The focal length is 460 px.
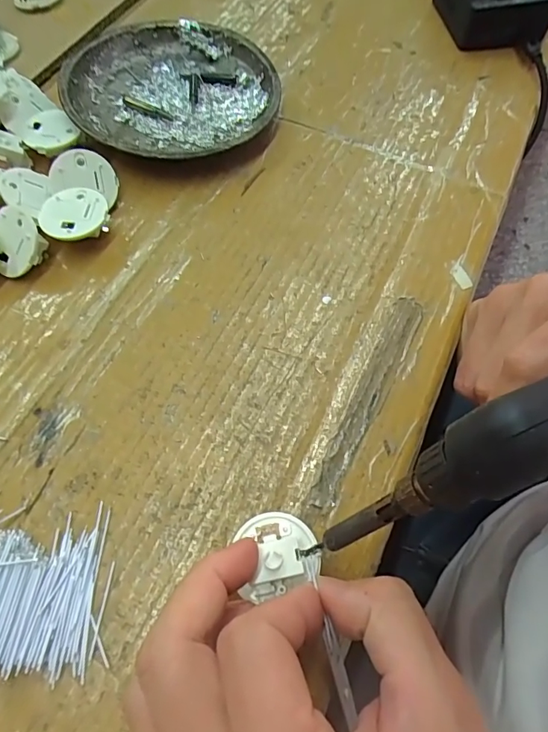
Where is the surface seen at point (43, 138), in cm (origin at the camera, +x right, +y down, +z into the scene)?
(-14.9, -14.8, 29.7)

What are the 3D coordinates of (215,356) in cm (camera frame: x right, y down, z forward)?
(-3.1, -0.5, 24.4)

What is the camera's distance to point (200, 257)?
0.273m

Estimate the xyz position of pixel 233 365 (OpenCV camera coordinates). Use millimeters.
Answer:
(-21, 0, 241)

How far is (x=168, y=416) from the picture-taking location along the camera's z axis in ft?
0.750

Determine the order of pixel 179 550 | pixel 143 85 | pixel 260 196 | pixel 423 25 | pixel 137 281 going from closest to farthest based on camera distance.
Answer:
pixel 179 550 → pixel 137 281 → pixel 260 196 → pixel 143 85 → pixel 423 25

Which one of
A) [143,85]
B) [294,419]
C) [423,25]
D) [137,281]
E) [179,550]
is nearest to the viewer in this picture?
[179,550]

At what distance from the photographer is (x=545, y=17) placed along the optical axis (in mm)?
365

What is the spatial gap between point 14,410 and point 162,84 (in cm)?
26.2

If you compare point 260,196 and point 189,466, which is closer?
point 189,466

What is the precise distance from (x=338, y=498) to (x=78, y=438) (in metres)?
0.128

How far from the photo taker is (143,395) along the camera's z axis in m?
0.234

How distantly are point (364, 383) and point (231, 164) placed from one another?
173 millimetres

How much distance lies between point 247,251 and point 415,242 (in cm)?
10.2

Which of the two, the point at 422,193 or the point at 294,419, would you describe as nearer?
the point at 294,419

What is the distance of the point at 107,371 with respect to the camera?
0.239m

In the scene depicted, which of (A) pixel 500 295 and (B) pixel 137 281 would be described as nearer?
(A) pixel 500 295

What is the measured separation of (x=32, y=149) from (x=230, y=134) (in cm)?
13.0

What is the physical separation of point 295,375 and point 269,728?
0.150 meters

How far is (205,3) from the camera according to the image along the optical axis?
0.443m

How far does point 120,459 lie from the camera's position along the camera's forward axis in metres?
0.219

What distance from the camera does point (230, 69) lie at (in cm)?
34.5

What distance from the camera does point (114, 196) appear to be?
0.929ft
